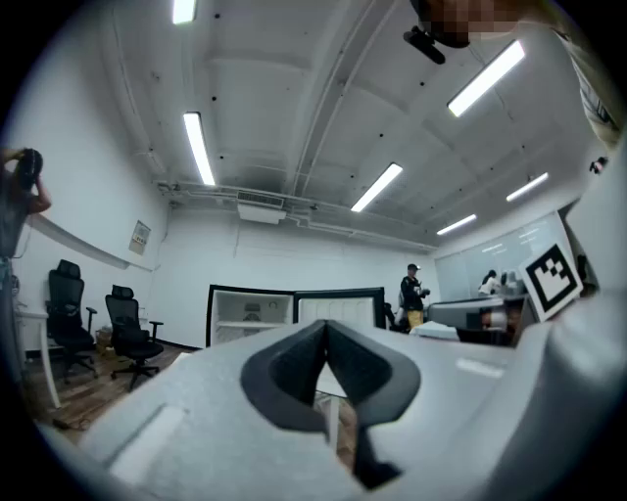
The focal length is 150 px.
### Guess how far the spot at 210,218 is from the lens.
3.04 meters.

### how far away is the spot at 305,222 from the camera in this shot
3.38 meters.

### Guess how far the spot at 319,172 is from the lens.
2.88 meters.

